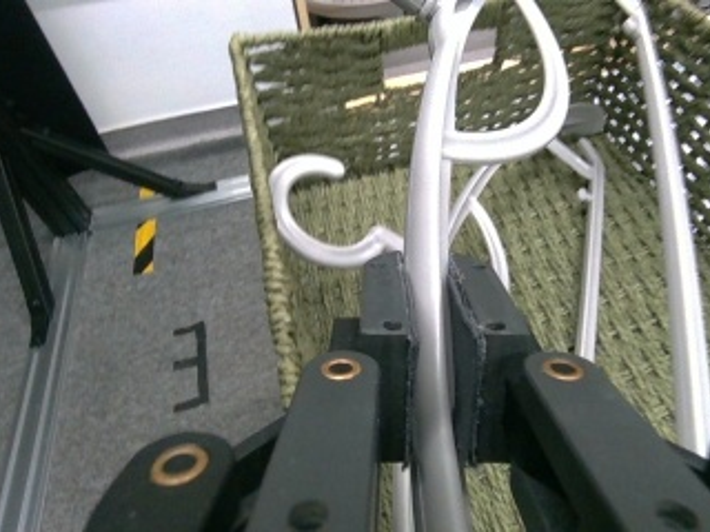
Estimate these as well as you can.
Q1. Which is further off, the spot at pixel [577, 300] or the spot at pixel [613, 94]? Reply in plain English.
A1. The farther one is the spot at pixel [613, 94].

Q2. How far into the scene is the spot at pixel [584, 291], counting from the camera? (Unit: centimetres) Reply in plain English.
A2. Close to 27.6 cm.

Q3. For this image, determine the depth of the spot at pixel [16, 309]. (Unit: centimetres) Reply in plain English.
A3. It's about 115.8 cm away.

Q4. distance from camera to the spot at pixel [41, 435]? (Unit: centimetres) Reply in plain English.
A4. 94.9 cm.

Q5. I want to know how far the spot at pixel [25, 189] is from the camera. (Unit: centimetres) Reply in plain English.
A5. Roughly 114.5 cm from the viewpoint.

Q6. what depth is the spot at pixel [274, 47] at
(Unit: centimetres) Reply in plain English.
A6. Maybe 29.1 cm.

